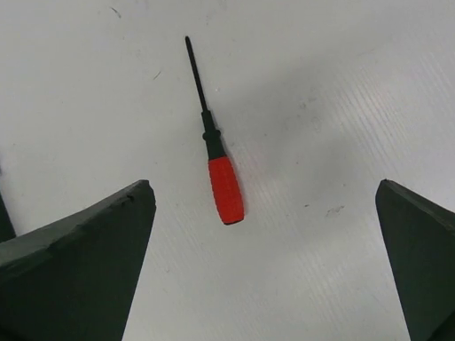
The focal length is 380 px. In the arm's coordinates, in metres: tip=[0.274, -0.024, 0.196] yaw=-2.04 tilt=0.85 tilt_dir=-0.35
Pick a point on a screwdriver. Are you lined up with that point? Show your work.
Screwdriver: pixel (225, 188)
Going straight down, the gripper lands at: (296, 153)
Error right in the picture ≈ -0.058 m
Error up in the picture ≈ -0.028 m
Picture right, in the arm's axes = (cos(yaw), sin(yaw)) = (cos(-2.04), sin(-2.04)) = (-0.452, -0.892)
Picture up, in the arm's axes = (-sin(yaw), cos(yaw)) = (0.892, -0.452)
Move = error right · picture right + error up · picture up = -0.058 · (-0.452, -0.892) + (-0.028) · (0.892, -0.452) = (0.001, 0.064) m
New position = tip + move = (0.274, -0.024) + (0.001, 0.064) = (0.275, 0.040) m
Distance to move = √(0.001² + 0.064²) = 0.064 m
Lined up (within 0.02 m)? 0.064 ≥ 0.02, so no
